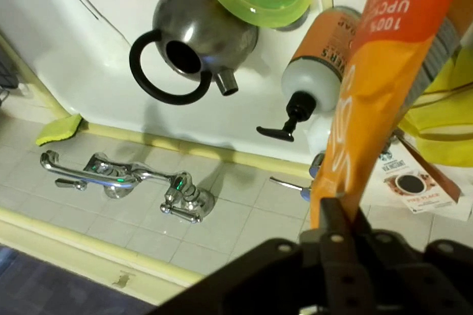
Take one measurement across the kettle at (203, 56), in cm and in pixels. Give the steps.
Real size ≈ 17.0 cm
Edge pixels: (145, 33), (235, 69)
Apparent size = √((235 − 145)² + (69 − 33)²) = 97 px
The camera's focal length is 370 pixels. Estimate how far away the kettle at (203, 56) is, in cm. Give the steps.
Depth = focal length × real size ÷ apparent size = 370 × 17.0 ÷ 97 = 64.8 cm
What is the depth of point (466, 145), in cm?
47.6
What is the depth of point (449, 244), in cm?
12.2
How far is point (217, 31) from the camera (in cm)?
65.1
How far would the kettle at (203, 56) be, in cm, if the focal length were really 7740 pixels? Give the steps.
Depth = focal length × real size ÷ apparent size = 7740 × 17.0 ÷ 97 = 1356.5 cm
